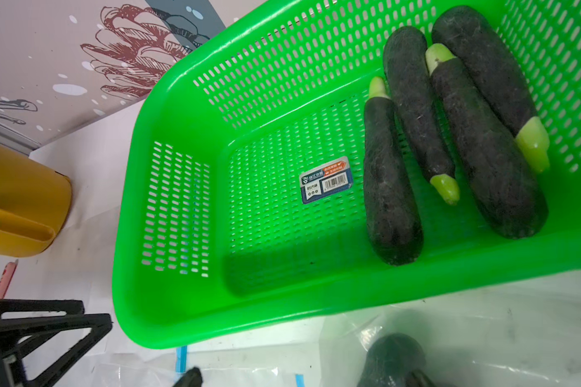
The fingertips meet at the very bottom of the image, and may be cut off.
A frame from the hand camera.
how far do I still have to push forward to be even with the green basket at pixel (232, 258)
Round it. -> 20 cm
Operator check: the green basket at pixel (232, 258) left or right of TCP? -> Left
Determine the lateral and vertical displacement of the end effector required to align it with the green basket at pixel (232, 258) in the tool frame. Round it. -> 8 cm to the left, then 8 cm down
